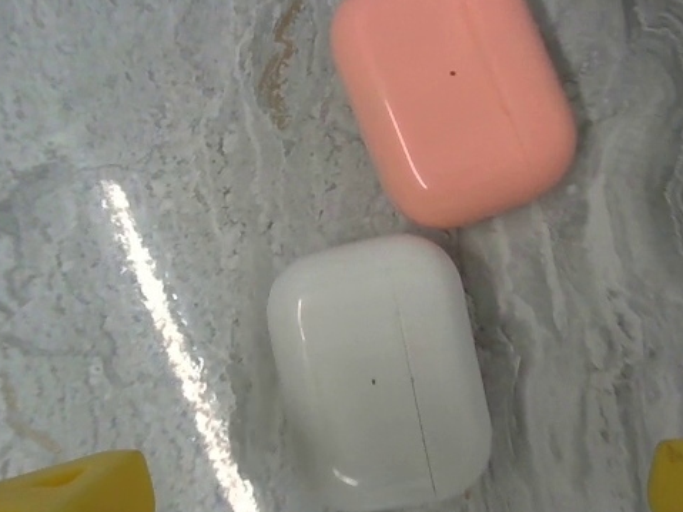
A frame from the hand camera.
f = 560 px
How much jaw opening does the glossy rounded white case at 377,370 require? Answer in mm.
roughly 43 mm
From the camera, how far is the glossy rounded white case at 377,370? Answer in mm.
The depth is 116 mm.
